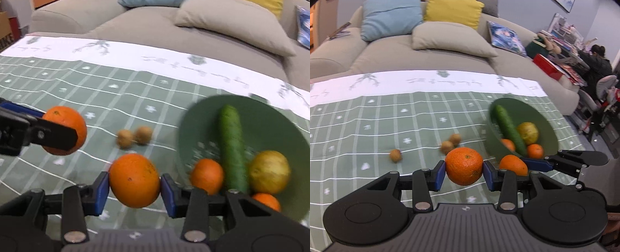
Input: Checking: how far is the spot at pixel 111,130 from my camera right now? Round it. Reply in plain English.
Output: Looks like 32 centimeters.
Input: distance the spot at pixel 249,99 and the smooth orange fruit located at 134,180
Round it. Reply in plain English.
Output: Looks like 23 centimeters.
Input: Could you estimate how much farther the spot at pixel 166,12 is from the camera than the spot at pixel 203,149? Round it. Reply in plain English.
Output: Looks like 50 centimeters.
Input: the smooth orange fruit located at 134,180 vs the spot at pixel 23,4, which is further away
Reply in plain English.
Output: The spot at pixel 23,4, I'd say.
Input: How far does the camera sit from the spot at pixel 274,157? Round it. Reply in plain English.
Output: Around 23 centimeters.
